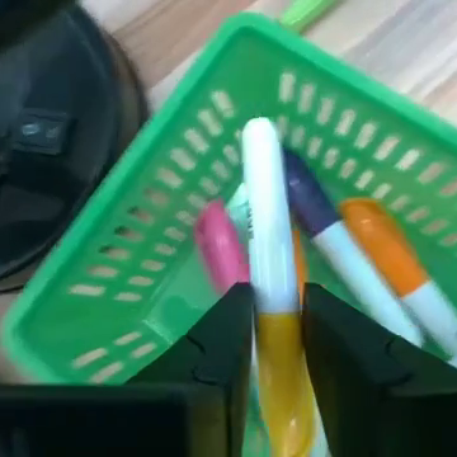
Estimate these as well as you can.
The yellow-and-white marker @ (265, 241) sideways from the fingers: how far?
Left 4 millimeters
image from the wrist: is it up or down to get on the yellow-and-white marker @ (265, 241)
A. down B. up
B
